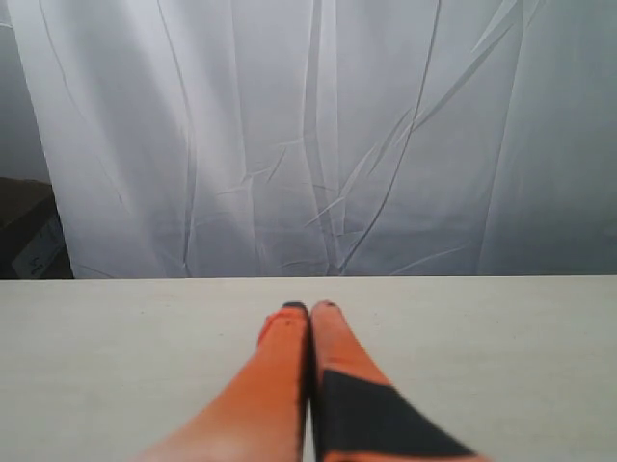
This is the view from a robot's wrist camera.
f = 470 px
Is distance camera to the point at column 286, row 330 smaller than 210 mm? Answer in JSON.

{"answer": true}

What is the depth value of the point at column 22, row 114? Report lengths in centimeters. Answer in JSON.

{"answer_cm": 86.9}

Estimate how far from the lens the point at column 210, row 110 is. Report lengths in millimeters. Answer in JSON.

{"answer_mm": 731}

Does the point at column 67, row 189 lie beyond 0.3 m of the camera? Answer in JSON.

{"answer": true}

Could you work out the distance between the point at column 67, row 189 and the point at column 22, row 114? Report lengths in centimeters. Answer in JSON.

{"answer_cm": 22.8}

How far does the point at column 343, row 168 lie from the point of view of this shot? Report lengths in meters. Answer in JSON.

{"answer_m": 0.793}

